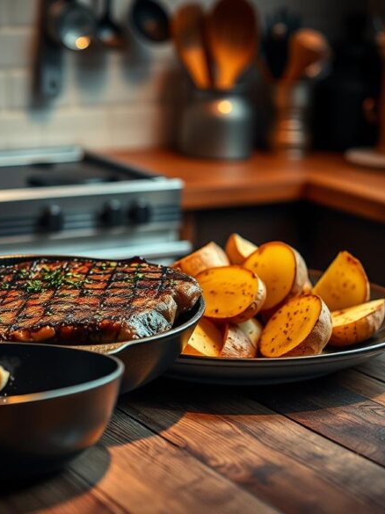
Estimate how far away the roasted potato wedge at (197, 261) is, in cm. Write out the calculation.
Edges: (174, 268), (225, 252)
True size ~ 7.1 cm
Size in pixels = sqrt((225 - 174)**2 + (268 - 252)**2) = 53 px
Focal length ~ 1060 px
Depth = focal length * true size / size in pixels = 1060 * 7.1 / 53 = 142.0 cm
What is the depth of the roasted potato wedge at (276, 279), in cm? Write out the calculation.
Edges: (265, 243), (287, 299)
True size ~ 7.8 cm
Size in pixels = sqrt((287 - 265)**2 + (299 - 243)**2) = 60 px
Depth = focal length * true size / size in pixels = 1060 * 7.8 / 60 = 137.8 cm
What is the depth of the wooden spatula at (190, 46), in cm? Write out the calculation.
Edges: (187, 3), (195, 88)
True size ~ 25.6 cm
Size in pixels = sqrt((195 - 187)**2 + (88 - 3)**2) = 85 px
Depth = focal length * true size / size in pixels = 1060 * 25.6 / 85 = 319.2 cm
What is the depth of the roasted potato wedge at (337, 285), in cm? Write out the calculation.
Edges: (324, 302), (363, 266)
True size ~ 7.1 cm
Size in pixels = sqrt((363 - 324)**2 + (302 - 266)**2) = 53 px
Depth = focal length * true size / size in pixels = 1060 * 7.1 / 53 = 142.0 cm
